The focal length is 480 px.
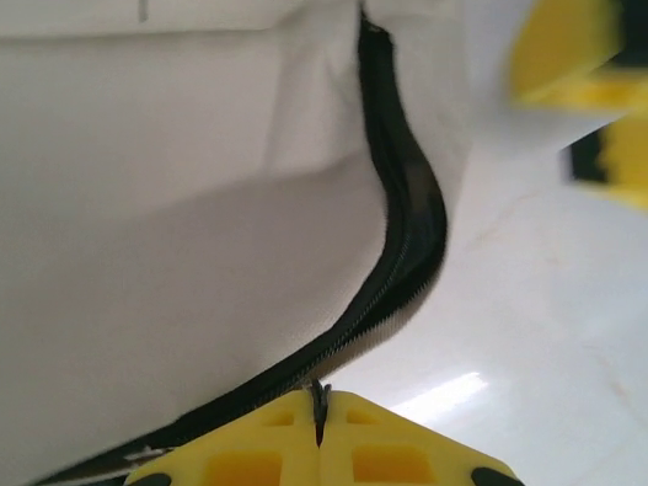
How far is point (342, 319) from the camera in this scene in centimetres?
20.2

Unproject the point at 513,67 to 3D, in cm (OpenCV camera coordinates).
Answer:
(4.8, -4.5, 12.2)

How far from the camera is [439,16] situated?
0.226 meters

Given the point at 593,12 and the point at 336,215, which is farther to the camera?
the point at 336,215

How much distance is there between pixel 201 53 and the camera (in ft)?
0.589

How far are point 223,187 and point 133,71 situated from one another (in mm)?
53

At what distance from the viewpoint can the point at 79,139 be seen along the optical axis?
0.168 m

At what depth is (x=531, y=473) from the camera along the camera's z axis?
9.22 inches

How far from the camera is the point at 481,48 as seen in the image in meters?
0.231

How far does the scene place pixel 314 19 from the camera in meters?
0.201

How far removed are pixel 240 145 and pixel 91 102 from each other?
5.5cm

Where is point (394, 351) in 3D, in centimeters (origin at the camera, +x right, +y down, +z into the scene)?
(3.1, 4.9, 21.9)

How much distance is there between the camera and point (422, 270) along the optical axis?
8.73 inches

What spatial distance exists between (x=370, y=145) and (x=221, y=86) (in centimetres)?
6.6

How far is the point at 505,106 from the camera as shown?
234 mm

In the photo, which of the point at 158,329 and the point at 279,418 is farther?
the point at 158,329

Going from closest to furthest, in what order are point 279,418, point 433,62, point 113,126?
1. point 279,418
2. point 113,126
3. point 433,62

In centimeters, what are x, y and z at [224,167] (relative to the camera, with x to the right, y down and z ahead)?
(-3.8, -2.9, 18.3)

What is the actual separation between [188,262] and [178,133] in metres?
0.048

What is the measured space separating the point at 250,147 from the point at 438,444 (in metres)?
0.141

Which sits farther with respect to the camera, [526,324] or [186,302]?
[526,324]

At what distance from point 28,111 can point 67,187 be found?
0.095 feet

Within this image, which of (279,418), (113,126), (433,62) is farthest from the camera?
(433,62)
